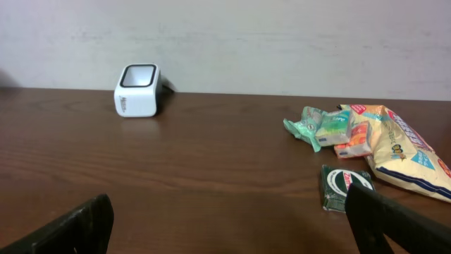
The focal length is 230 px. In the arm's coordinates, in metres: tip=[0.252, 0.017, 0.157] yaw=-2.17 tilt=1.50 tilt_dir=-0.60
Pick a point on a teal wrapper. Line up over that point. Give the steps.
Teal wrapper: at (315, 126)
Where the gripper would land: below the image
Gap right in the image ≈ 0.165 m
Gap up in the image ≈ 0.301 m
Image right, in the arm's axes = (cos(yaw), sin(yaw)) = (cos(-2.17), sin(-2.17)) = (-0.564, -0.826)
Image up, in the arm's axes = (-sin(yaw), cos(yaw)) = (0.826, -0.564)
Move = gap right × image right + gap up × image up = 0.165 × (-0.564, -0.826) + 0.301 × (0.826, -0.564) = (0.156, -0.306) m
New position = tip + move = (0.252, 0.017) + (0.156, -0.306) = (0.408, -0.289) m
Length of the move = √(0.156² + (-0.306)²) = 0.343 m
Lined up to begin with (within 0.02 m)? 0.343 ≥ 0.02, so no
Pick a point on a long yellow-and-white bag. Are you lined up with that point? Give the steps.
Long yellow-and-white bag: at (402, 147)
Where the gripper would land: below the image
Gap right in the image ≈ 0.252 m
Gap up in the image ≈ 0.205 m
Image right, in the arm's axes = (cos(yaw), sin(yaw)) = (cos(-2.17), sin(-2.17)) = (-0.564, -0.826)
Image up, in the arm's axes = (-sin(yaw), cos(yaw)) = (0.826, -0.564)
Move = gap right × image right + gap up × image up = 0.252 × (-0.564, -0.826) + 0.205 × (0.826, -0.564) = (0.027, -0.324) m
New position = tip + move = (0.252, 0.017) + (0.027, -0.324) = (0.279, -0.307) m
Length of the move = √(0.027² + (-0.324)²) = 0.325 m
Lined up (within 0.02 m)? 0.325 ≥ 0.02, so no
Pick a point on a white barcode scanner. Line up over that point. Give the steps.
White barcode scanner: at (137, 89)
Where the gripper would land: below the image
Gap right in the image ≈ -0.184 m
Gap up in the image ≈ 0.389 m
Image right, in the arm's axes = (cos(yaw), sin(yaw)) = (cos(-2.17), sin(-2.17)) = (-0.564, -0.826)
Image up, in the arm's axes = (-sin(yaw), cos(yaw)) = (0.826, -0.564)
Move = gap right × image right + gap up × image up = -0.184 × (-0.564, -0.826) + 0.389 × (0.826, -0.564) = (0.425, -0.067) m
New position = tip + move = (0.252, 0.017) + (0.425, -0.067) = (0.677, -0.050) m
Length of the move = √(0.425² + (-0.067)²) = 0.430 m
Lined up to begin with (within 0.02 m)? 0.430 ≥ 0.02, so no
